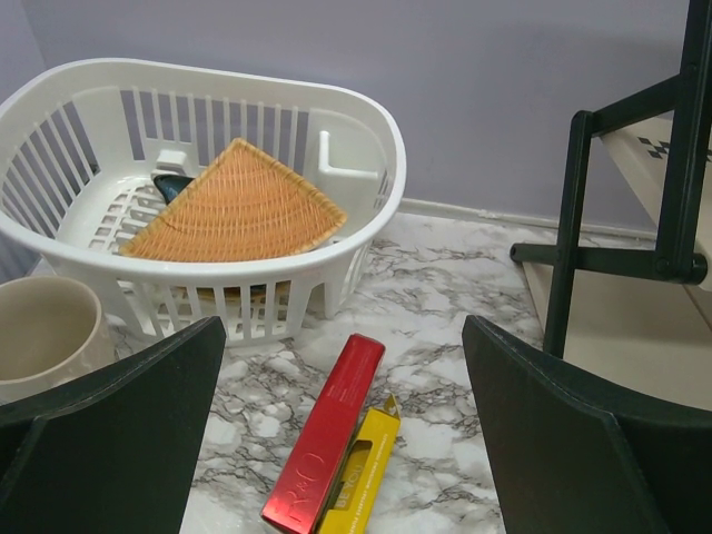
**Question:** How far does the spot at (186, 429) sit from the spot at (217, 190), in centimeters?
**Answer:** 46 centimeters

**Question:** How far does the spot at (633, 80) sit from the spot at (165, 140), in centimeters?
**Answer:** 62 centimeters

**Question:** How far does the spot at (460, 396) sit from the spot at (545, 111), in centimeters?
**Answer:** 40 centimeters

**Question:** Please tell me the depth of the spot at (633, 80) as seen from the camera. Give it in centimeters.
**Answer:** 55 centimeters

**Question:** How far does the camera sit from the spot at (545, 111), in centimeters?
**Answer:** 58 centimeters

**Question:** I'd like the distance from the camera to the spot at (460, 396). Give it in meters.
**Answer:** 0.47 meters

